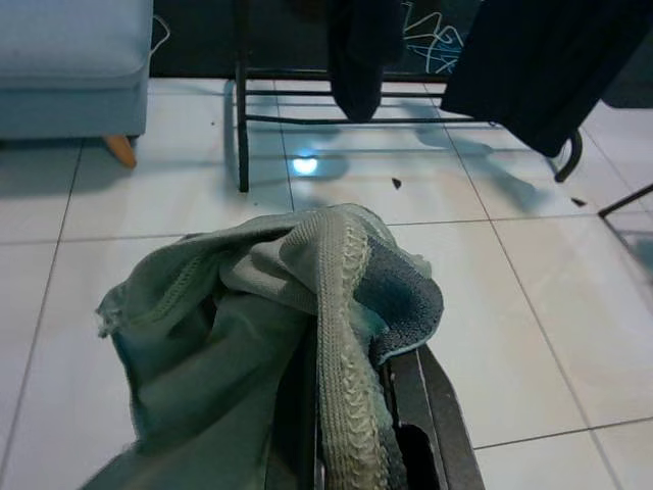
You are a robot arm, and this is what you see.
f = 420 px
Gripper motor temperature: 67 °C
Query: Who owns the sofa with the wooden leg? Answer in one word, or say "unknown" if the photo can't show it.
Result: Unknown
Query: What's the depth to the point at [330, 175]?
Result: 43.6 inches from the camera.
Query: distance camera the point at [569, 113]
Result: 39.3 inches or so.
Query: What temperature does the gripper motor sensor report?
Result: 67 °C
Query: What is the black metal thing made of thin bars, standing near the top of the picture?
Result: A rack
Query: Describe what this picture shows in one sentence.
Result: A gripper holds a grey-green piece of fabric above a light tiled floor, with a dark metal rack holding dark cloth and part of a blue-grey upholstered seat behind it.
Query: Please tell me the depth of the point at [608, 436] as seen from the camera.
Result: The depth is 32.9 inches.
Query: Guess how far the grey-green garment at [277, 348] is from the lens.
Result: That's 4.4 inches.
